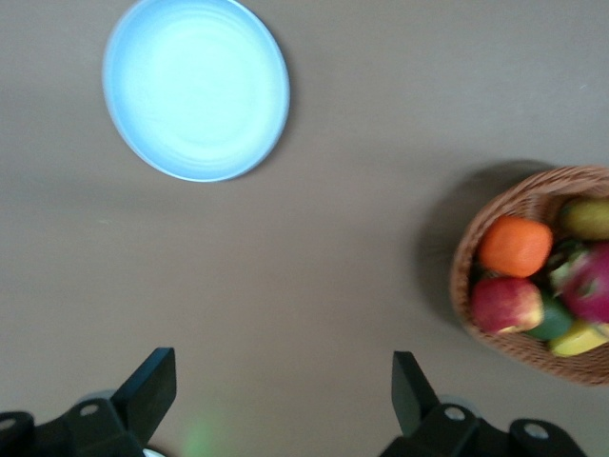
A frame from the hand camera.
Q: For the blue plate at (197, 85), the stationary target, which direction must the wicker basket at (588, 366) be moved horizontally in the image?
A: left
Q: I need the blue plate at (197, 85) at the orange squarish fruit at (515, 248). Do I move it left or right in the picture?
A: right
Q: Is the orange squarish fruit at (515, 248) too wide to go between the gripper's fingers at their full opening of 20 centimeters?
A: no
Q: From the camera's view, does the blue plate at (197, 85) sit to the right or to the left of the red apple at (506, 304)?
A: left
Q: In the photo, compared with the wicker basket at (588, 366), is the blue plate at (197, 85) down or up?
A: up
